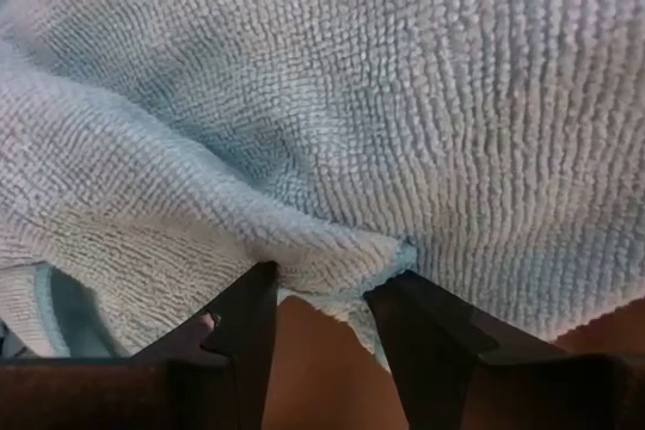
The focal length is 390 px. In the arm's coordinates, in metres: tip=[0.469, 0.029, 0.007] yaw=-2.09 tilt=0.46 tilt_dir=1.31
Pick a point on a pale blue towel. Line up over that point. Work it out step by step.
Pale blue towel: at (329, 265)
Spot straight below the gripper: (330, 281)
Gap right in the picture ≈ 0.002 m
Gap up in the picture ≈ 0.012 m
Picture right, in the arm's axes = (cos(yaw), sin(yaw)) = (cos(-2.09), sin(-2.09)) = (-0.496, -0.868)
Picture up, in the arm's axes = (-sin(yaw), cos(yaw)) = (0.868, -0.496)
Move = gap right × picture right + gap up × picture up = 0.002 × (-0.496, -0.868) + 0.012 × (0.868, -0.496) = (0.009, -0.008) m
Target = tip + move = (0.469, 0.029) + (0.009, -0.008) = (0.478, 0.021) m
Distance to move = √(0.009² + (-0.008)²) = 0.012 m
Lined up before the move (within 0.02 m)? 0.012 < 0.02, so yes
